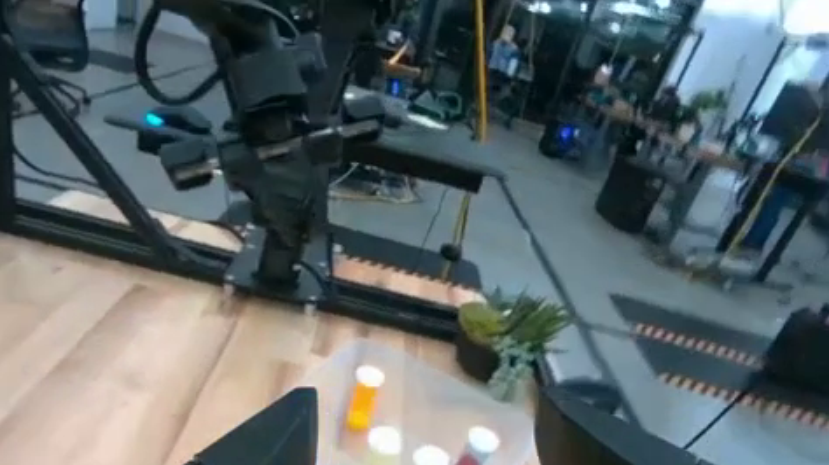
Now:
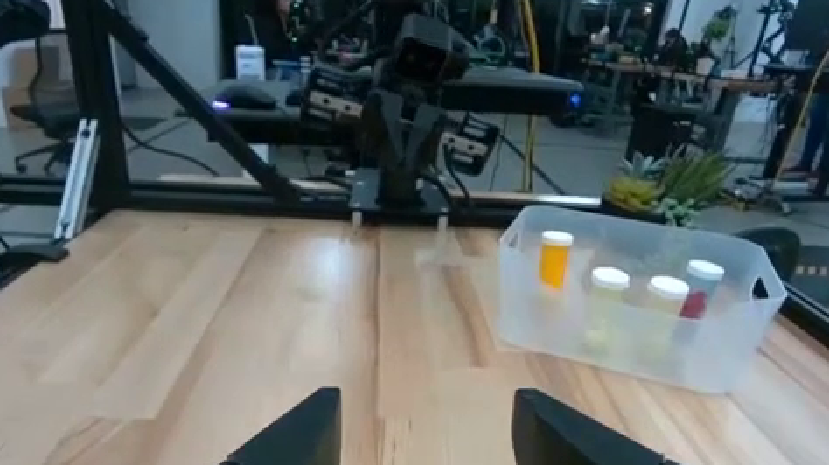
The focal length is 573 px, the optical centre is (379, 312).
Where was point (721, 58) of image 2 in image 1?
[707, 125]
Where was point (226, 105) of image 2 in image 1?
[160, 121]
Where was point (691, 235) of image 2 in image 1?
[486, 401]
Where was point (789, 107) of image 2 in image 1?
[750, 192]
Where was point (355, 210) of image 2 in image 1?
[228, 283]
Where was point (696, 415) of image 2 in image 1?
out of view
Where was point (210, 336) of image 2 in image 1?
[12, 420]
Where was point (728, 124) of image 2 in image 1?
[696, 193]
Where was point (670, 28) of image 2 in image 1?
[668, 85]
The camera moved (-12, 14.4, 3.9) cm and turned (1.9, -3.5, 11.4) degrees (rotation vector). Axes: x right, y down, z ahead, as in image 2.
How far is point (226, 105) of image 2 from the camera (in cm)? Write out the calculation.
Match in image 1: (160, 121)
Lens distortion: small
Without the rotation = (160, 121) rotated by (-1.9, 3.5, -11.4) degrees = (171, 188)
Disparity in y = 188 − 105 = 83 px
Pixels from centre = 188 − 312 = -124 px
Depth = (focal length × move down − pixels from centre × move ahead) ÷ disparity = (573 × 14.4 − (-124) × 3.9) ÷ 83 = (8251.2 − (-483.6)) ÷ 83 = 8734.8 ÷ 83 = 105.2 cm
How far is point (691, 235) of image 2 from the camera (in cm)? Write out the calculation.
Match in image 1: (486, 401)
Lens distortion: small
Without the rotation = (486, 401) rotated by (-1.9, 3.5, -11.4) degrees = (541, 395)
Disparity in y = 395 − 235 = 160 px
Pixels from centre = 395 − 312 = 83 px
Depth = (focal length × move down − pixels from centre × move ahead) ÷ disparity = (573 × 14.4 − 83 × 3.9) ÷ 160 = (8251.2 − 323.7) ÷ 160 = 7927.5 ÷ 160 = 49.5 cm
